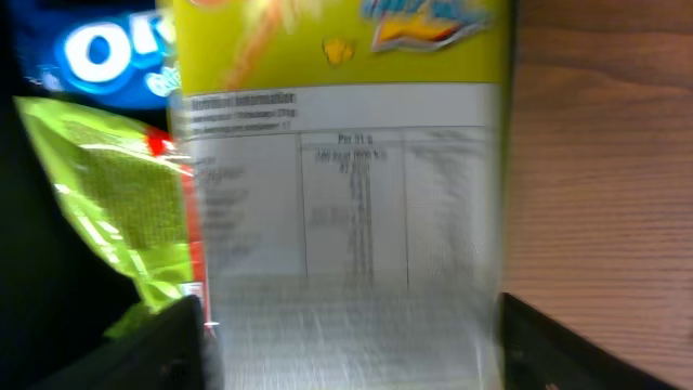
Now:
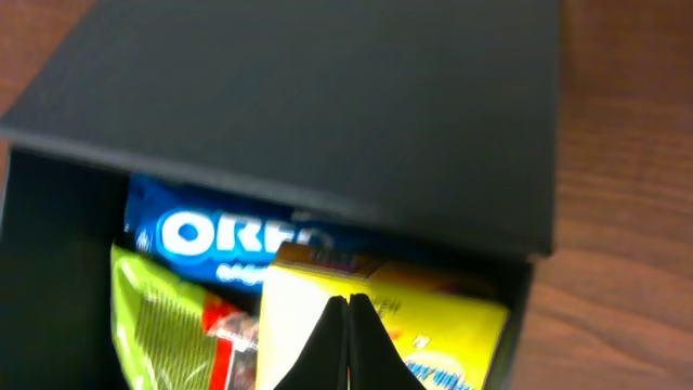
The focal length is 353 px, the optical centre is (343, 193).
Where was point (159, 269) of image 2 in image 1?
[81, 107]
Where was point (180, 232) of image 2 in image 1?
[89, 55]
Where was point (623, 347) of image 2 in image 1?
[633, 76]
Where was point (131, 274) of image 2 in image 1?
[50, 120]
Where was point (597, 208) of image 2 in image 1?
out of view
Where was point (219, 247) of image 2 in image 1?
[141, 52]
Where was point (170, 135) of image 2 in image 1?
out of view
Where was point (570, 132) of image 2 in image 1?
out of view
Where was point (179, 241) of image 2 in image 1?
[92, 66]
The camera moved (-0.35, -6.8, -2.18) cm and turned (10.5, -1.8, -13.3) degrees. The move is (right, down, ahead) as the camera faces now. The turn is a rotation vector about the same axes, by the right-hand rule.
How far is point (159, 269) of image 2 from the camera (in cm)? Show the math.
Same point in image 1: (81, 107)
Lens distortion: small
Without the rotation = (81, 107) rotated by (-10.5, 1.8, 13.3) degrees = (126, 121)
Disparity in y = 121 − 269 = -148 px
Pixels from centre = 121 − 193 = -72 px
Depth = (focal length × move down − pixels from centre × move ahead) / disparity = (353 × (-6.8) − (-72) × (-2.18)) / (-148) = (-2400.4 − 156.96) / (-148) = -2557.36 / (-148) = 17.3 cm
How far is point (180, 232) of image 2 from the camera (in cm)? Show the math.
Same point in image 1: (89, 55)
Lens distortion: small
Without the rotation = (89, 55) rotated by (-10.5, 1.8, 13.3) degrees = (149, 79)
Disparity in y = 79 − 232 = -153 px
Pixels from centre = 79 − 193 = -114 px
Depth = (focal length × move down − pixels from centre × move ahead) / disparity = (353 × (-6.8) − (-114) × (-2.18)) / (-153) = (-2400.4 − 248.52) / (-153) = -2648.92 / (-153) = 17.3 cm
